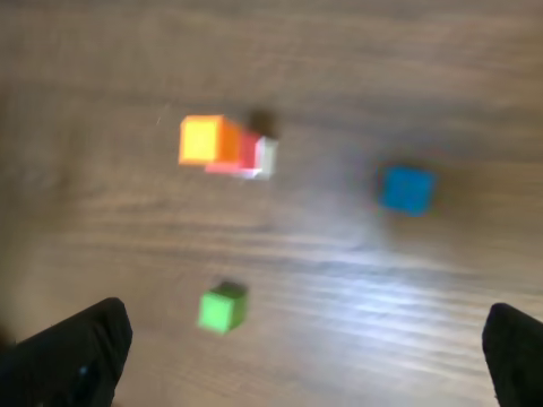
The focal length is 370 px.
the blue cube near [407, 189] depth estimate	10 inches
nearer the camera, point [388, 306] or point [82, 171]	point [388, 306]
point [158, 26] distance from viewpoint	14 inches
lens-to-point [310, 152] distance	11 inches
point [467, 225] depth	9 inches
